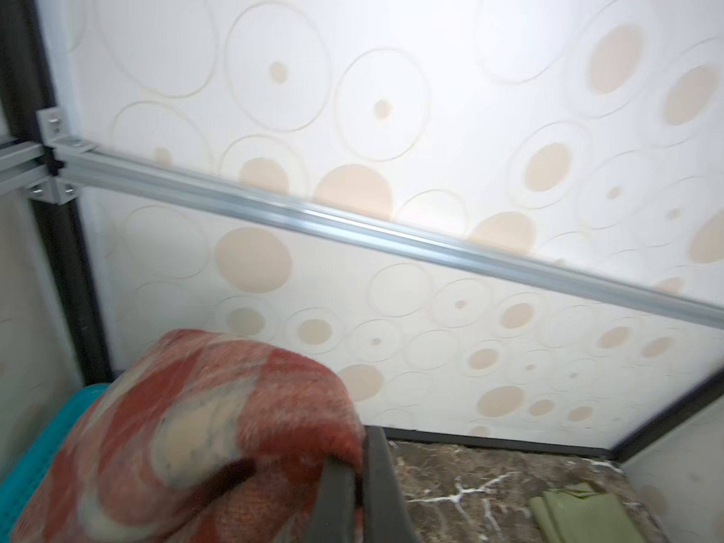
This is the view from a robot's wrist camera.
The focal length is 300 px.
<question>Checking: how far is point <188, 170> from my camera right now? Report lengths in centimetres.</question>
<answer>34.8 cm</answer>
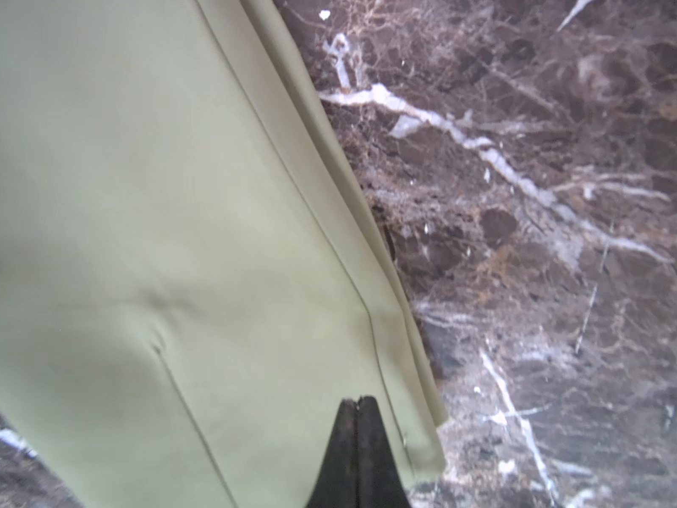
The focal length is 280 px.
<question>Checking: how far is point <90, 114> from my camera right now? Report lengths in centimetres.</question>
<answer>12.5 cm</answer>
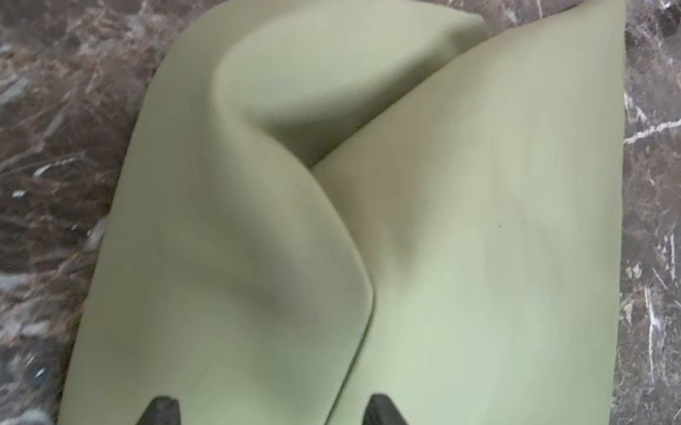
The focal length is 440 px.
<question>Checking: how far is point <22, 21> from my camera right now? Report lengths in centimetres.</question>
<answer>13.4 cm</answer>
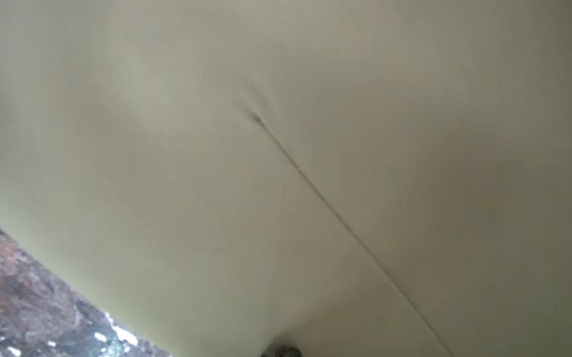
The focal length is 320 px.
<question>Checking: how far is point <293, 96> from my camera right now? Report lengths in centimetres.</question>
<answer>7.9 cm</answer>
